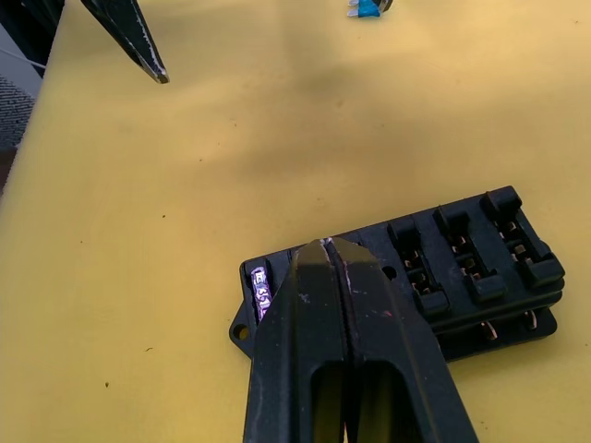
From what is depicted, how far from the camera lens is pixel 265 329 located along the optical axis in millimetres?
65

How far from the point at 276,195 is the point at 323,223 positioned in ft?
0.084

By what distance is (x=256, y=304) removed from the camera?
11.2 cm

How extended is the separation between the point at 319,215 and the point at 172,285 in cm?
6.6

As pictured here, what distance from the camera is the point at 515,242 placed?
0.108 meters

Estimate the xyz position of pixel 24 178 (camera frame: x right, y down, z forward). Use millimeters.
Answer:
(-149, -22, 196)

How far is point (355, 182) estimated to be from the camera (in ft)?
0.507

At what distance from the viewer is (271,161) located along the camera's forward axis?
0.548ft

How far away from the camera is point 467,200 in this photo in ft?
0.384

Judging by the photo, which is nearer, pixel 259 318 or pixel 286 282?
pixel 286 282

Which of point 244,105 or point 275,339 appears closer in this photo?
point 275,339

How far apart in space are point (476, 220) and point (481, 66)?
3.91 inches

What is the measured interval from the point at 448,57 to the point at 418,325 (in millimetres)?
161

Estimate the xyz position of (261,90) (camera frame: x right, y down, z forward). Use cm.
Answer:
(-1.8, -6.7, 18.9)

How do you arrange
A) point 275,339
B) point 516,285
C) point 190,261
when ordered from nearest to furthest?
point 275,339
point 516,285
point 190,261

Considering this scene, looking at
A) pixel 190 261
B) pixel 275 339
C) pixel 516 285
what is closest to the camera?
pixel 275 339

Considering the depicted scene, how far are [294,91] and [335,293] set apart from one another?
14.1 centimetres

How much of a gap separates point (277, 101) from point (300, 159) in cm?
3.9

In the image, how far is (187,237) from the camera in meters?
0.156

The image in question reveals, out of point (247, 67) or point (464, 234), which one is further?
point (247, 67)

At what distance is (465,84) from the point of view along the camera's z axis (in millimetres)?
168

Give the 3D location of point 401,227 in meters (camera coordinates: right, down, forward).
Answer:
(0.033, 0.003, 0.115)

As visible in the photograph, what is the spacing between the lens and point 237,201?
16.0 cm
